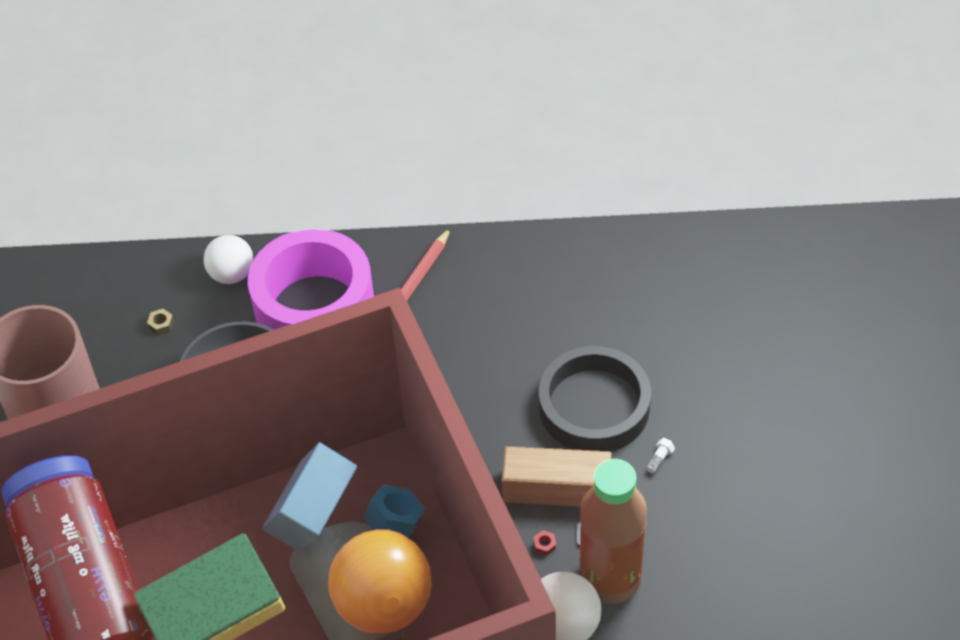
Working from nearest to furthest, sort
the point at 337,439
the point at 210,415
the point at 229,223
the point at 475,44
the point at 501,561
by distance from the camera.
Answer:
the point at 501,561 < the point at 210,415 < the point at 337,439 < the point at 229,223 < the point at 475,44

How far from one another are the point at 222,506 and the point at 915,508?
558mm

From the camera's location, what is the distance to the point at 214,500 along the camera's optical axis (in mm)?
1481

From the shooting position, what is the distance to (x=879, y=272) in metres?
1.60

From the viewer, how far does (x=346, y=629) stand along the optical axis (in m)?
1.34

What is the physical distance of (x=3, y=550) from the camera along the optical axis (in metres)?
1.43

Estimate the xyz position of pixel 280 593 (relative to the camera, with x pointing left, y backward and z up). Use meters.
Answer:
(0.156, -1.427, -0.214)

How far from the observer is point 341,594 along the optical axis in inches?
50.96

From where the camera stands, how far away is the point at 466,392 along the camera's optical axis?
5.052 feet

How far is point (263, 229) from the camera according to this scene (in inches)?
104.42

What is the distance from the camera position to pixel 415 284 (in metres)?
1.60

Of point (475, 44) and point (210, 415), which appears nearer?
point (210, 415)

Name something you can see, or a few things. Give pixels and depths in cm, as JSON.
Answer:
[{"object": "nut", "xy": [543, 537], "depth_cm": 144.7}]

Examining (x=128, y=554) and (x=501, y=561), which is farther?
(x=128, y=554)

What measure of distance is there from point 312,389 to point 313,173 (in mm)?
1322

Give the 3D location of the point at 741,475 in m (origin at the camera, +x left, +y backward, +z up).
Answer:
(-0.213, -1.481, -0.127)

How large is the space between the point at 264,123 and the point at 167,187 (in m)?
0.18

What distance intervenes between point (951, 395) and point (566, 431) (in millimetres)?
327
